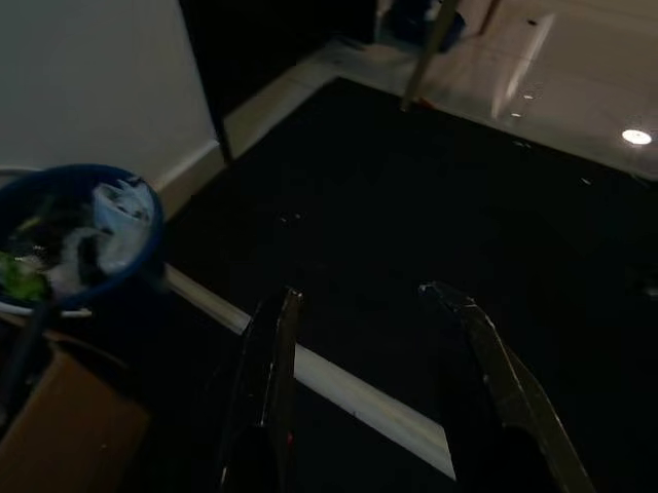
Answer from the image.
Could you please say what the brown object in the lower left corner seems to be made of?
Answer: It seems to be made of cardboard.
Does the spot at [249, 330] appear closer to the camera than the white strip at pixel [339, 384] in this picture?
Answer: yep
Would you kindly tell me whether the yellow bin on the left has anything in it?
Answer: It does, but the bin is blue, not yellow.
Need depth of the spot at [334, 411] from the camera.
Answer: about 75.9 cm
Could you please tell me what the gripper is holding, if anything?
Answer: The gripper doesn't appear to be holding anything.
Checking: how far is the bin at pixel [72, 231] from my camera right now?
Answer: about 69.7 cm
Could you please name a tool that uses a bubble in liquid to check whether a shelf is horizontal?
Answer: A spirit level
